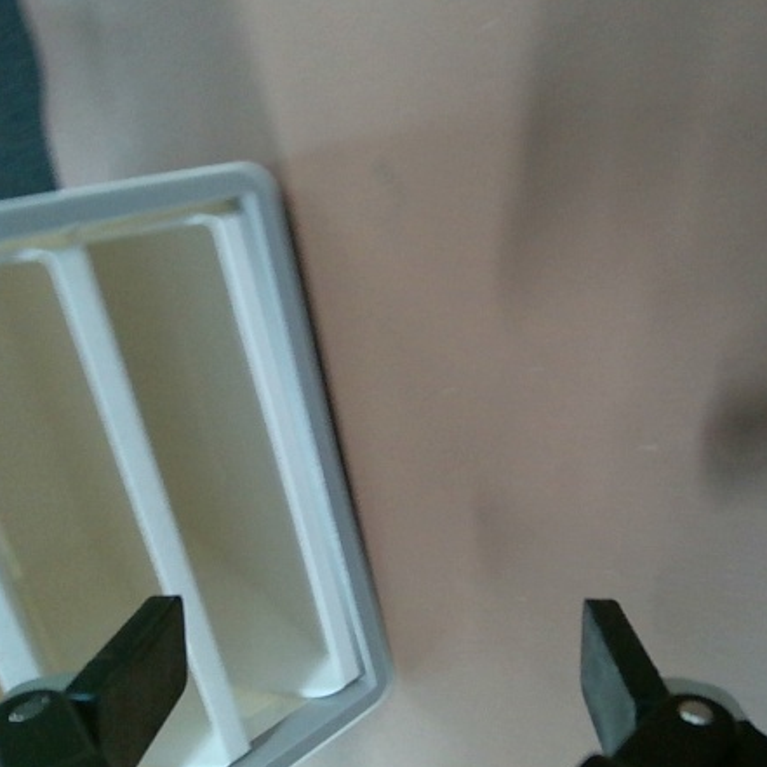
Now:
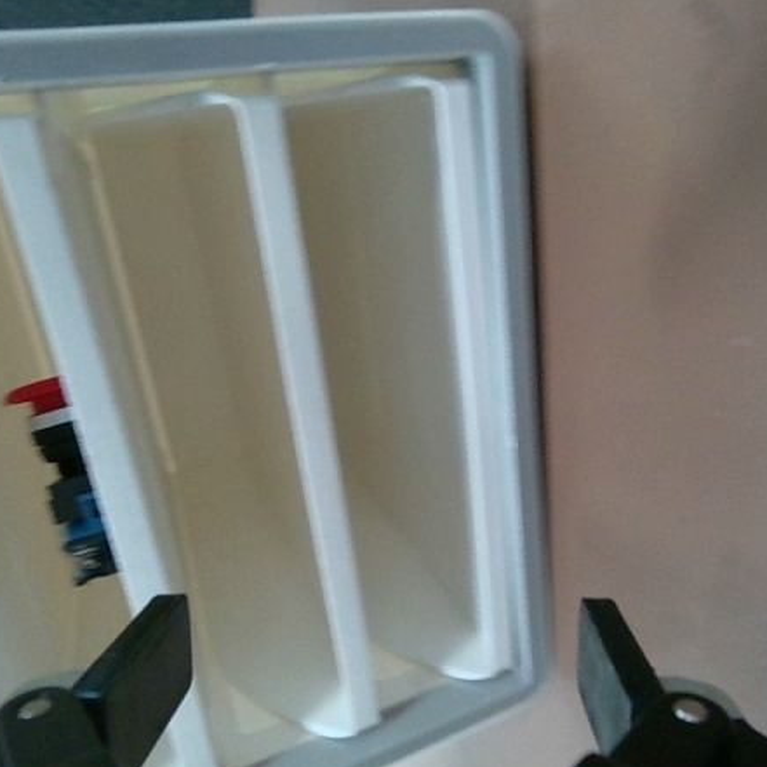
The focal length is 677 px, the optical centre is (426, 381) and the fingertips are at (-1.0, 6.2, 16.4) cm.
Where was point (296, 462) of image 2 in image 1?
[142, 537]
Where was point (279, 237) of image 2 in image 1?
[98, 353]
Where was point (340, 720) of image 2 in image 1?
[214, 757]
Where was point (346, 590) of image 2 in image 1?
[204, 644]
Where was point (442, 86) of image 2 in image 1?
[219, 219]
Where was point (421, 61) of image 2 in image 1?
[199, 205]
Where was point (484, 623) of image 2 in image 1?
[330, 645]
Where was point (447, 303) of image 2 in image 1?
[252, 382]
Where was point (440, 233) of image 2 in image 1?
[237, 329]
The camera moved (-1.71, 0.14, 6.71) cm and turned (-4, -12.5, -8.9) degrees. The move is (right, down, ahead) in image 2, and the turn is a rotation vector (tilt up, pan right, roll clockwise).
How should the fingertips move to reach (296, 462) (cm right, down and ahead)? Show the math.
In image 1: (142, 537)
Lens distortion: small
Corrected for the turn = (142, 537) rotated by (4, 12.5, 8.9) degrees = (290, 448)
Disparity in y = 448 - 462 = -14 px
Pixels from centre = 448 - 381 = 67 px
Depth = (focal length * move down - pixels from centre * move ahead) / disparity = (677 * 0.14 - 67 * 6.71) / (-14) = (94.78 - 449.57) / (-14) = -354.79 / (-14) = 25.3 cm
Right of the camera = (x - centre x) * depth / focal length = (296 - 426) * 25.3 / 677 = -4.9 cm
Down from the camera = (y - centre y) * depth / focal length = (462 - 381) * 25.3 / 677 = 3.0 cm
From the fingertips = (right, down, depth) - fingertips = (-4.9, 3.0, 25.3) - (-1.0, 6.2, 16.4) = (-3.9, -3.2, 8.9) cm
Would closing now pinch that exact spot? no
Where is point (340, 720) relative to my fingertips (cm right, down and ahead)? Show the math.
In image 1: (214, 757)
Lens distortion: small
Corrected for the turn = (214, 757) rotated by (4, 12.5, 8.9) degrees = (325, 658)
Disparity in y = 658 - 720 = -62 px
Pixels from centre = 658 - 381 = 277 px
Depth = (focal length * move down - pixels from centre * move ahead) / disparity = (677 * 0.14 - 277 * 6.71) / (-62) = (94.78 - 1858.67) / (-62) = -1763.89 / (-62) = 28.4 cm
Right of the camera ≈ -3.7 cm
Down from the camera ≈ 14.3 cm
From the fingertips = (right, down, depth) - fingertips = (-3.7, 14.3, 28.4) - (-1.0, 6.2, 16.4) = (-2.7, 8.1, 12.0) cm
Would closing now pinch that exact spot? no
